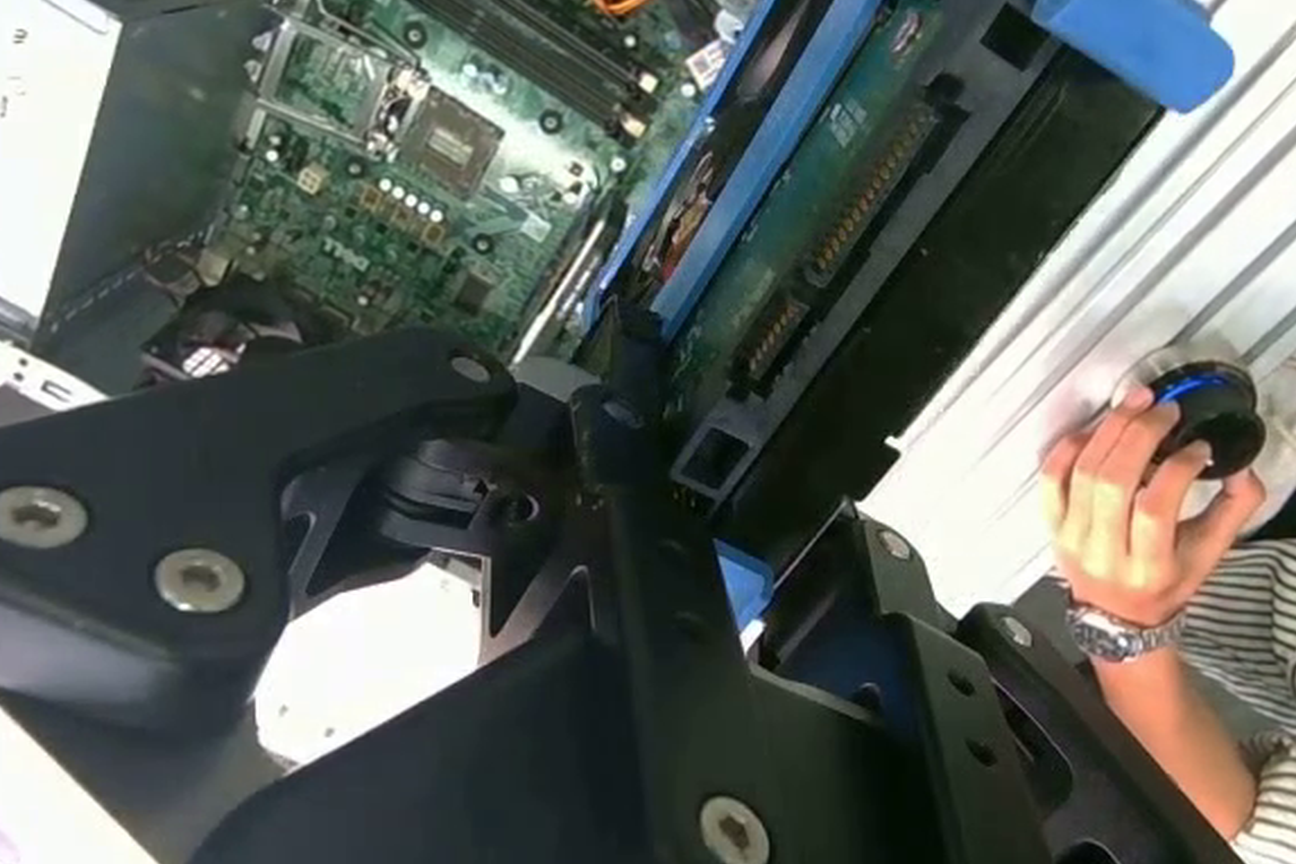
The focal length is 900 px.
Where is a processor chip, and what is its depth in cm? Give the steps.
Position in the image: (451, 143)
Edge pixels: (415, 125), (489, 164)
Apparent size = sqrt((489 - 415)^2 + (164 - 125)^2) = 84 px
True size ≈ 4.1 cm
Distance = focal length * true size / apparent size = 900 * 4.1 / 84 = 43.9 cm
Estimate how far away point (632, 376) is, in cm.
14.3
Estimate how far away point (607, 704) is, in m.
0.078
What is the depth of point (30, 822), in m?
0.067
